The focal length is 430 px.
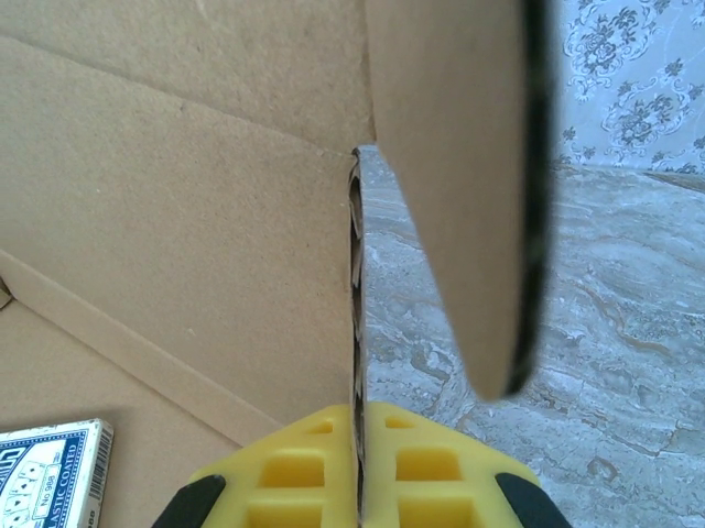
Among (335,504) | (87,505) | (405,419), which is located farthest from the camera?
(87,505)

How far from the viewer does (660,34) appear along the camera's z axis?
325mm

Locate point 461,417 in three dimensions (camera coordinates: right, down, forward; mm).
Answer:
(61, 88, 245)

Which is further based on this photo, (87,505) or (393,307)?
(393,307)

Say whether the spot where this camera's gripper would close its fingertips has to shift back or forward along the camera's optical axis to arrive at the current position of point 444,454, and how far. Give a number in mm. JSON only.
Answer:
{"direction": "back", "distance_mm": 23}

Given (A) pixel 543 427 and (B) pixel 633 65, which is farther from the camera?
(B) pixel 633 65

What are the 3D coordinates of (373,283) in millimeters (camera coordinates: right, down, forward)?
(14, 13, 307)

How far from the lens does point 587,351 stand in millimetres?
271

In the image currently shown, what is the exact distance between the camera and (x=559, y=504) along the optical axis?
8.50 inches

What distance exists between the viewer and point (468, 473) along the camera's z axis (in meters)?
0.06

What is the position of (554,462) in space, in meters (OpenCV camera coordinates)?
(0.108, 0.107, 0.229)

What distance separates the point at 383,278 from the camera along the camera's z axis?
0.31 meters

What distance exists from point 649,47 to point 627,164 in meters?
0.11

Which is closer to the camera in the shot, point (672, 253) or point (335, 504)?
point (335, 504)

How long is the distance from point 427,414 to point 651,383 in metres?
0.14

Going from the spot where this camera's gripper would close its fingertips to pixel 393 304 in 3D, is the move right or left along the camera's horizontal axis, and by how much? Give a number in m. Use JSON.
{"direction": "right", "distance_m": 0.026}

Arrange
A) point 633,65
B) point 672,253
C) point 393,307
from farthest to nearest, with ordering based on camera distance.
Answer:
point 633,65 → point 672,253 → point 393,307

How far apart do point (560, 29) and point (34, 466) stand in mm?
444

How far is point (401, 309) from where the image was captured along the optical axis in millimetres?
293

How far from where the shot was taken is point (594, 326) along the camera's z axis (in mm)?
283

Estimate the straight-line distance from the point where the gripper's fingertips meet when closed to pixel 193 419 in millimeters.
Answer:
180

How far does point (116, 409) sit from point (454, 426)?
0.20 m

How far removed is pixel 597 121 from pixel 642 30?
0.252ft

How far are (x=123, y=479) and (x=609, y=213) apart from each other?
38.6cm

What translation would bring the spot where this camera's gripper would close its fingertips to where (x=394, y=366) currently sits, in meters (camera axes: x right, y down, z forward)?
(0.024, 0.028, 0.172)

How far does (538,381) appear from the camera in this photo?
0.26 meters

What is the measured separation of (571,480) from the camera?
22.3 centimetres
